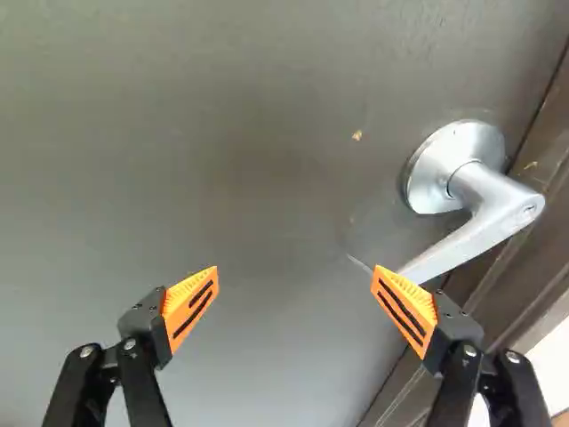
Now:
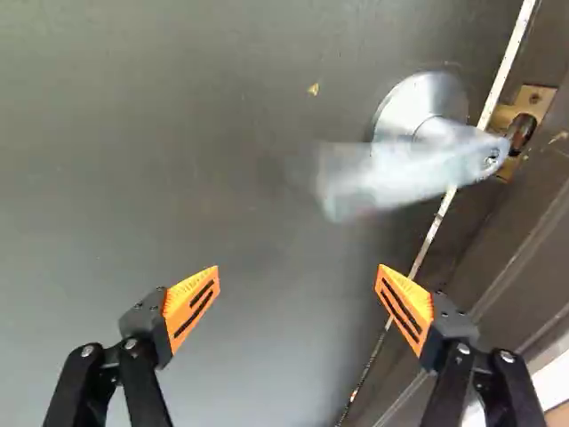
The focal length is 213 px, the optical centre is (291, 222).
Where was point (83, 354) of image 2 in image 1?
on the gripper
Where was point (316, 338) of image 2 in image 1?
[334, 324]
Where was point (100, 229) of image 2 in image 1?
[183, 228]
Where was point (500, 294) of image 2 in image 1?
[490, 287]
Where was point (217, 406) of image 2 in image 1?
[245, 385]
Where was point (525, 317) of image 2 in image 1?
[510, 306]
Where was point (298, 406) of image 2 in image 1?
[313, 390]
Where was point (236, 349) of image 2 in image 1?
[268, 330]
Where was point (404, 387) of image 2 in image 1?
[410, 375]
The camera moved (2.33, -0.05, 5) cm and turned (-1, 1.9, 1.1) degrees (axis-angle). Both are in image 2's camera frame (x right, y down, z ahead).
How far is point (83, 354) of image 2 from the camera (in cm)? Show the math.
In image 1: it moves with the camera, so can't triangulate
Depth by eye ≈ 9.7 cm
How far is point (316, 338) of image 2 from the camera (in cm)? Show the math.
In image 1: (334, 324)
Lens distortion: small
With the camera's turn undone = (334, 324) rotated by (1, -1.9, -1.1) degrees = (328, 318)
Shift in y = 318 - 338 = -20 px
Pixels from centre = 318 - 222 = 96 px
Depth = (focal length * move down - pixels from centre * move ahead) / shift = (213 * (-0.05) - 96 * 5) / (-20) = (-10.65 - 480) / (-20) = -490.65 / (-20) = 24.5 cm
